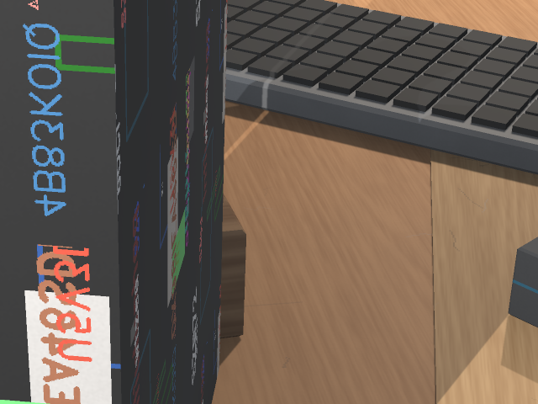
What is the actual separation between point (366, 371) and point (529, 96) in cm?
22.2

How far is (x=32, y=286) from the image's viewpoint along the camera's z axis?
229 millimetres

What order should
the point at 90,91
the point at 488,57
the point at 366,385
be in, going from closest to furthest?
the point at 90,91, the point at 366,385, the point at 488,57

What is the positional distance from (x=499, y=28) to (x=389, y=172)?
8.24 inches

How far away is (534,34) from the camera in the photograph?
0.739 m

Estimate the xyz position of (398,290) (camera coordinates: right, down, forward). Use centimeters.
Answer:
(4.8, 3.3, 48.2)

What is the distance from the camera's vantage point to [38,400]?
9.47 inches

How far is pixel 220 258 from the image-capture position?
0.410 metres

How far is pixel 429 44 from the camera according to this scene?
66.5 centimetres

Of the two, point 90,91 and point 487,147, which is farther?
point 487,147

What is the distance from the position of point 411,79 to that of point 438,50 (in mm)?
41

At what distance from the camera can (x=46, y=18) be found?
0.206 metres

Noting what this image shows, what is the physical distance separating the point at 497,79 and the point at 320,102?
0.088 m

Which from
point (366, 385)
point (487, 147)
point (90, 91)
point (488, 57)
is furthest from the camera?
point (488, 57)

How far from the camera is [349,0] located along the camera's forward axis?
0.780m

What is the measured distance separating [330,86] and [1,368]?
15.39 inches

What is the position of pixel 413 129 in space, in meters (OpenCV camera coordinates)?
(0.065, -0.033, 0.589)

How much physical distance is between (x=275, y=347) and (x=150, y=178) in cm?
20.1

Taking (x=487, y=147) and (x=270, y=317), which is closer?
(x=270, y=317)

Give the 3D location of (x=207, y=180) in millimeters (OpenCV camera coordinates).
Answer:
(-17, -6, 355)

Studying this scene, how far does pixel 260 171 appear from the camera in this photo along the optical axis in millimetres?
568

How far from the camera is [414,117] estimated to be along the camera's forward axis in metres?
0.589

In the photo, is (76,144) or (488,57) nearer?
(76,144)
